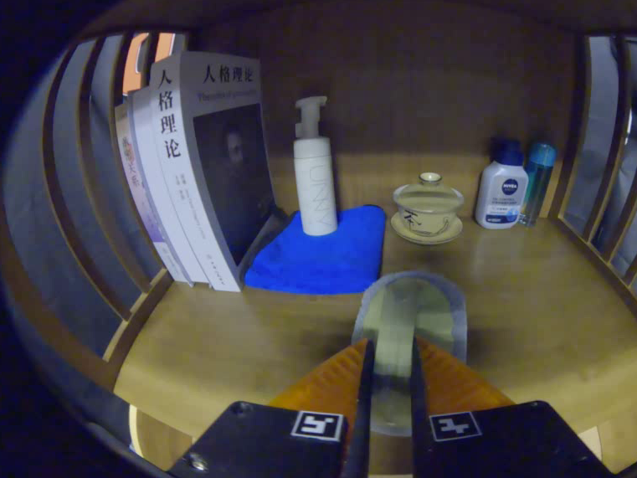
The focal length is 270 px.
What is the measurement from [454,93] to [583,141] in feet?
0.623

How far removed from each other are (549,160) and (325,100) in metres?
0.275

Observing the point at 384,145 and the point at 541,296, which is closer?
the point at 541,296

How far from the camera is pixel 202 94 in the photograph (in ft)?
0.602

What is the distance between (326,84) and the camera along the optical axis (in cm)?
25.2

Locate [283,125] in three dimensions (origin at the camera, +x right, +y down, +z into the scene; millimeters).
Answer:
(-49, -149, 288)

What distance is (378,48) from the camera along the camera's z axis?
214 mm

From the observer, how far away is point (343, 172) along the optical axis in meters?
0.313

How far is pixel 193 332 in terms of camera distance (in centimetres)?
21.2

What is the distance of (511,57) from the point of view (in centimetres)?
17.6

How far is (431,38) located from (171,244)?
1.187 ft

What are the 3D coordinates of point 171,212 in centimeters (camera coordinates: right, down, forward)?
(-13.8, -2.6, 21.7)

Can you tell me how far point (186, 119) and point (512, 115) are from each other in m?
0.340

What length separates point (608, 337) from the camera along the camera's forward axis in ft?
0.344

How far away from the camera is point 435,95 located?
0.771ft

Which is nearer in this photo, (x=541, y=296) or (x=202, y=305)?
(x=541, y=296)

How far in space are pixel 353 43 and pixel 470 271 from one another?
0.302 m

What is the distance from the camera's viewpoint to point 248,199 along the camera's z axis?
0.297 m

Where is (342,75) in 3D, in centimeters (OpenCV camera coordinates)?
(1.1, -20.1, 24.2)

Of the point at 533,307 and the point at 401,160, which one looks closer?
the point at 533,307

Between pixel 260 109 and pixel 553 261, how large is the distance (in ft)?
1.282
